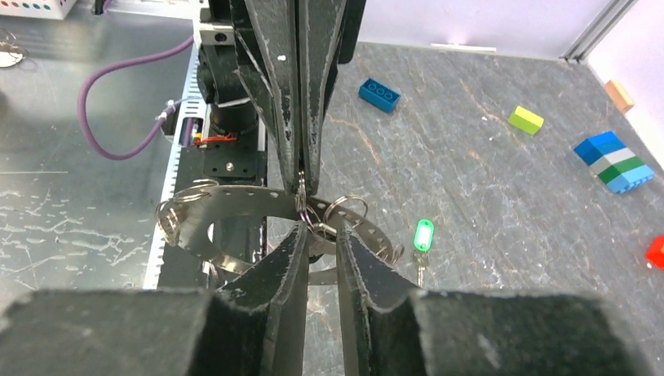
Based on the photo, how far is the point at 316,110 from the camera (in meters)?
0.14

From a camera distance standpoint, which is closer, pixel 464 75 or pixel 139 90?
pixel 139 90

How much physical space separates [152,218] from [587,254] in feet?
1.95

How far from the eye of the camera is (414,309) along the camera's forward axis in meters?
0.03

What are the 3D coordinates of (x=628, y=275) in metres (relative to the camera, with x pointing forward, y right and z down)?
(0.502, 0.420, 0.123)

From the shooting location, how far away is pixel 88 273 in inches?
14.85

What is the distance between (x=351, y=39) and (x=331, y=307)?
0.31 meters

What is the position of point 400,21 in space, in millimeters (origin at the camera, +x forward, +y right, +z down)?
(746, 146, -353)

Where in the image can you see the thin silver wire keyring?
[312, 214]

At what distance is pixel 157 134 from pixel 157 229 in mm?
151

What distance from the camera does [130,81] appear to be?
535 millimetres

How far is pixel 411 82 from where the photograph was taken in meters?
0.65

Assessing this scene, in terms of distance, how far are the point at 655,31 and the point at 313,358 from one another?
864mm

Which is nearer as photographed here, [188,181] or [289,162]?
[289,162]

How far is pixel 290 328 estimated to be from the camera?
0.232 ft

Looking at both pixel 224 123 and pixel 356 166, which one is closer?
pixel 224 123

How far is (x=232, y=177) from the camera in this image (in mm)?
468

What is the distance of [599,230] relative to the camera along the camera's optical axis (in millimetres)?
538
